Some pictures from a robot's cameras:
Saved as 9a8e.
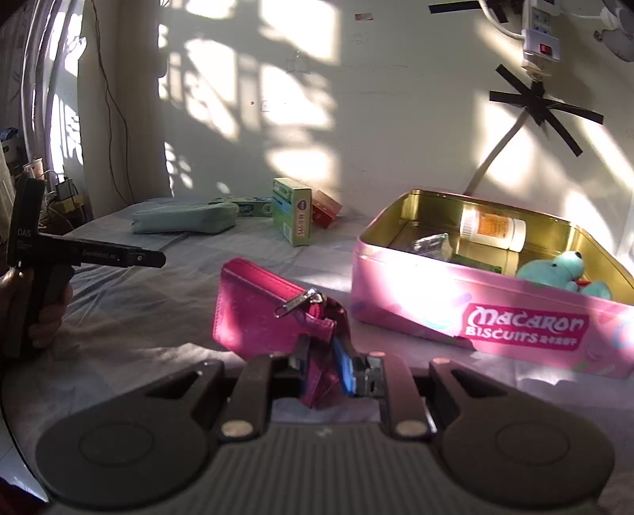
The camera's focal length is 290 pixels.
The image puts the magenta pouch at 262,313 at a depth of 0.161 m.
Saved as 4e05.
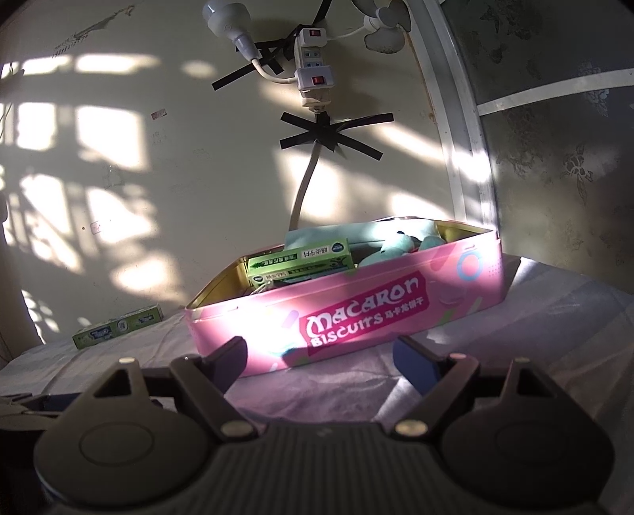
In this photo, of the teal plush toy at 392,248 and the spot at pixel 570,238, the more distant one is the spot at pixel 570,238.
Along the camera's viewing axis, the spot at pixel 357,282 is 0.234 m out.
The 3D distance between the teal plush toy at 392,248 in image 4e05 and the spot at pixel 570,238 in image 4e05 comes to 0.340 m.
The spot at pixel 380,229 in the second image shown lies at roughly 0.366 m from the camera.
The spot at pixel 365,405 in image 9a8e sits 0.179 m from the camera.
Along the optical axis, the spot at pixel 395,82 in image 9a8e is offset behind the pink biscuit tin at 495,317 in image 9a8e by 0.228 m.
